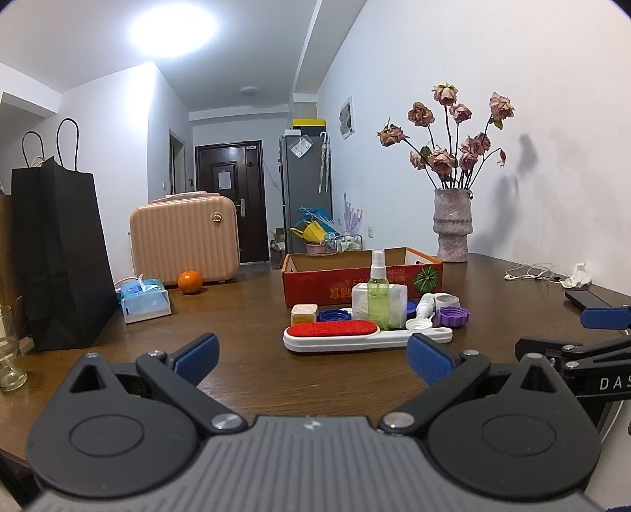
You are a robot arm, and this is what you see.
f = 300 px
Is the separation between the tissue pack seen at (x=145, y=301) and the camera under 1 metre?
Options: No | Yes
Yes
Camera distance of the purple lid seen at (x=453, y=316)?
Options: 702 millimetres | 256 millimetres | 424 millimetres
424 millimetres
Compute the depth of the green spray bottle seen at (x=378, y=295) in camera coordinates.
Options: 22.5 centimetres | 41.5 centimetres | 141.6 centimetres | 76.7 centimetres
41.5 centimetres
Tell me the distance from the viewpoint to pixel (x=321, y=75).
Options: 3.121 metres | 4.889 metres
3.121 metres
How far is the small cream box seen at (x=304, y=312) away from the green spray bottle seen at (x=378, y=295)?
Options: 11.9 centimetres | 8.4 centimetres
11.9 centimetres
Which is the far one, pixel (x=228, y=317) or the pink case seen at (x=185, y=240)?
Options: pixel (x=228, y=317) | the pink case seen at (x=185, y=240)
the pink case seen at (x=185, y=240)
